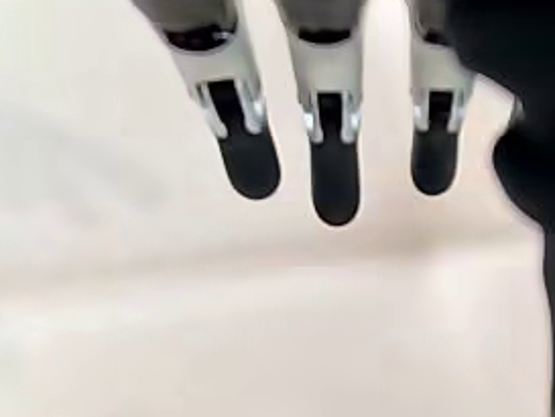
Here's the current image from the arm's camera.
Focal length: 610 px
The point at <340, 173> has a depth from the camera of 7 inches.
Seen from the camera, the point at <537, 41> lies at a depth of 2 inches.
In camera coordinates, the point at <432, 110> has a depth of 6 inches.
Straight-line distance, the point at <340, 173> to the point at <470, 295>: 9 inches.
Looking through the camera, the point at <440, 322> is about 14 inches away.
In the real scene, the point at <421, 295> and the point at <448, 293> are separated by 1 inch, point to point.
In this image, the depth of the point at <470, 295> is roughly 15 inches.
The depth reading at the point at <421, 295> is 14 inches.
